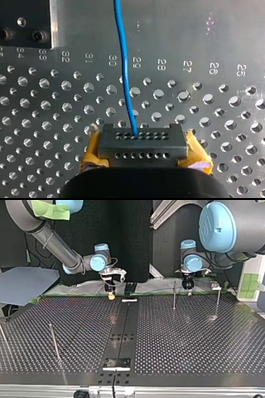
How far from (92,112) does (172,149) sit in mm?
121

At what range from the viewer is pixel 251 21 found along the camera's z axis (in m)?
0.178

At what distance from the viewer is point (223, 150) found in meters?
0.210

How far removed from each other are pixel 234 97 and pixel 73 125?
0.140m

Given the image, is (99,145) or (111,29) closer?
(99,145)

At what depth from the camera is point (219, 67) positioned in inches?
7.51

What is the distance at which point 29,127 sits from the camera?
0.772ft

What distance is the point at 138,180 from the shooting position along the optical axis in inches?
3.00

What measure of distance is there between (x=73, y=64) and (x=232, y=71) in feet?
0.418

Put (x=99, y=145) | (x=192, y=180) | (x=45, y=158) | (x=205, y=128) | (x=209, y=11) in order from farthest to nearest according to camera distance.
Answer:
(x=45, y=158)
(x=205, y=128)
(x=209, y=11)
(x=99, y=145)
(x=192, y=180)

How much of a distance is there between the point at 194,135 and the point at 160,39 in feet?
0.280

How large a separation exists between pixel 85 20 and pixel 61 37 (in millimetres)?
25

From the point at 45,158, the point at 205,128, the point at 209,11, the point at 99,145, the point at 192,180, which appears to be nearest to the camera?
the point at 192,180

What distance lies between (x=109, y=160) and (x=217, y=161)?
131 millimetres

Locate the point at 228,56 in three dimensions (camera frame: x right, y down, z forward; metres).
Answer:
(0.072, -0.032, 0.187)

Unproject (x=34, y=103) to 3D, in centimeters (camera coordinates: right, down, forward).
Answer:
(-8.8, 0.4, 22.7)

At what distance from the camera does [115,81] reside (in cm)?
20.8

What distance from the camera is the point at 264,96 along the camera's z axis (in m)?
0.191

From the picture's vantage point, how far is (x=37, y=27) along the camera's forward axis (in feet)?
0.659

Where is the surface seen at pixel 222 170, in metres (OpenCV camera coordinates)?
(0.079, 0.063, 0.216)

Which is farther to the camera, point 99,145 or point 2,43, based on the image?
point 2,43

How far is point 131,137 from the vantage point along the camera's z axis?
119 millimetres
